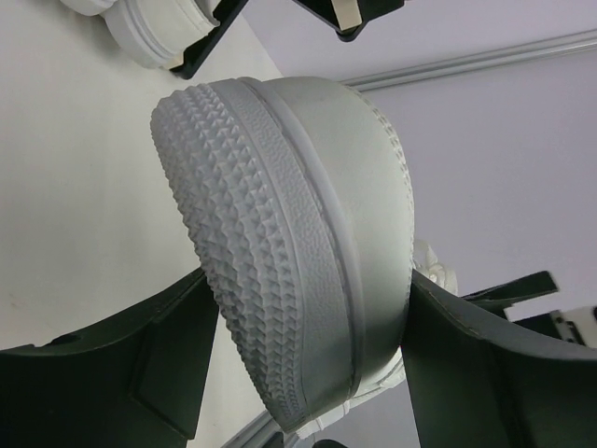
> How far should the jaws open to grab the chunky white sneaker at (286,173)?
5.9 centimeters.
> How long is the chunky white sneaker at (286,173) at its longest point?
9.6 centimeters.
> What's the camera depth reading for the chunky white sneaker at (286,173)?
8.3 centimeters.
